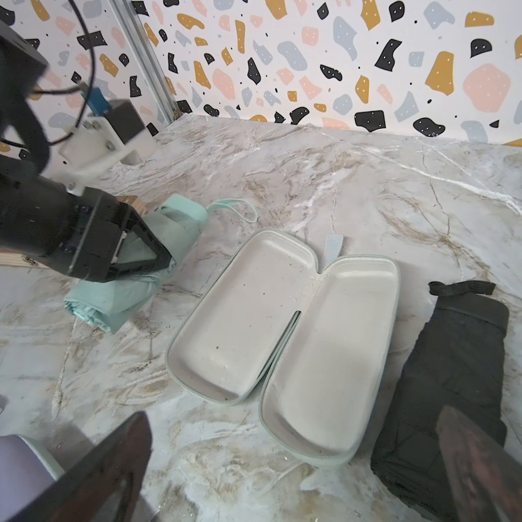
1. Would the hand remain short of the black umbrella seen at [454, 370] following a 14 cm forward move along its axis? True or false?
False
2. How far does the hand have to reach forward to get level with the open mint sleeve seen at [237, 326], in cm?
Around 17.4 cm forward.
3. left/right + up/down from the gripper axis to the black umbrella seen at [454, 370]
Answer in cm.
It's 11.0 cm right and 6.9 cm down.
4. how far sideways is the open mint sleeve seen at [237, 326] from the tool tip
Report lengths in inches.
About 2.4 in left.
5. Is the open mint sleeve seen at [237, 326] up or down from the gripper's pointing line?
It's down.
